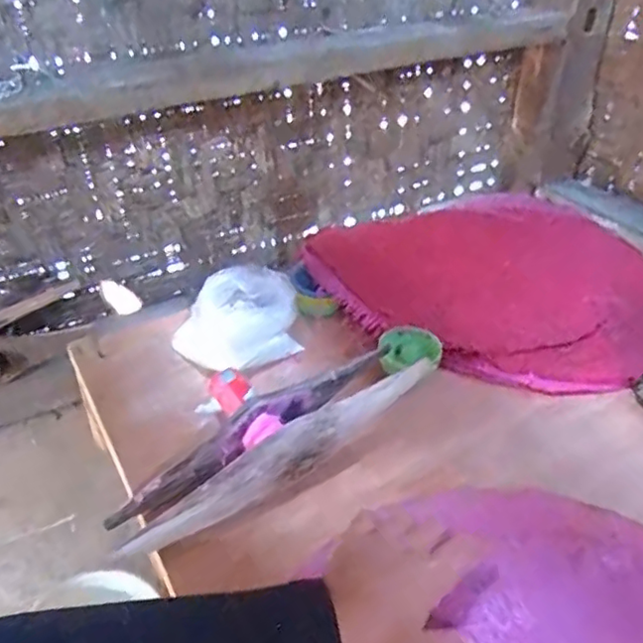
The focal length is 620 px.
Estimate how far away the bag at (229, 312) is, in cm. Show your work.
Edge pixels: (171, 346), (303, 346)
Physical size ≈ 14.4 cm
Size in the image = 303 - 171 = 132 px
Distance = focal length × physical size / size in the image = 620 × 14.4 / 132 = 67.6 cm
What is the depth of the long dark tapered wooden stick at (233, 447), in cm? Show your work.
Edge pixels: (105, 527), (376, 350)
Physical size ≈ 28.4 cm
Size in the image = √((376 - 105)² + (527 - 350)²) = 324 px
Distance = focal length × physical size / size in the image = 620 × 28.4 / 324 = 54.3 cm
